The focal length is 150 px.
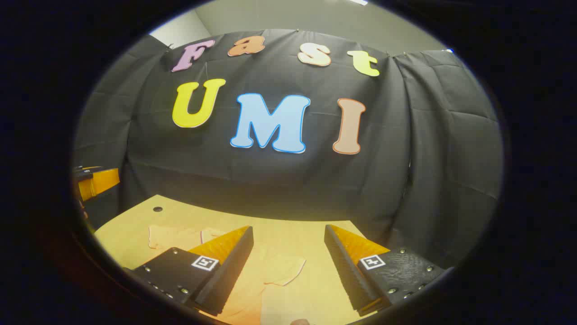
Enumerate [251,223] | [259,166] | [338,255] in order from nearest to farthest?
[338,255] → [251,223] → [259,166]

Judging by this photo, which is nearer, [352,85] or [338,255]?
[338,255]

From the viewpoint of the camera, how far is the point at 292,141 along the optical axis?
64.4 centimetres

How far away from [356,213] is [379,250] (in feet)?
2.328

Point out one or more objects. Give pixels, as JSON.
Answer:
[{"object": "shirt", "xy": [253, 289]}]

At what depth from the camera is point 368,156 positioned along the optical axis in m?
0.658

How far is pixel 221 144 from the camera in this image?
2.069 feet

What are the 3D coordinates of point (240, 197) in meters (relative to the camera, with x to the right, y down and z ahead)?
(-0.234, 0.171, 0.663)

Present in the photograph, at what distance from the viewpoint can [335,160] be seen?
2.168 feet

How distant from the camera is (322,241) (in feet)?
1.627

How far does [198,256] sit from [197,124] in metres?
0.741

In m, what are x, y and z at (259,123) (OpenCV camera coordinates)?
(-0.135, -0.221, 0.628)

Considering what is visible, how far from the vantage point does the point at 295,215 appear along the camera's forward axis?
0.686 metres

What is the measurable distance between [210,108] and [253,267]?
0.784 metres

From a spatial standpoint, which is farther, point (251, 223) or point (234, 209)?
point (234, 209)

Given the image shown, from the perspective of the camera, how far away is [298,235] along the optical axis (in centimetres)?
53.1

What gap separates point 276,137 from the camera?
64.0 cm

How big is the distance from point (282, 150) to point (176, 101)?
2.333ft
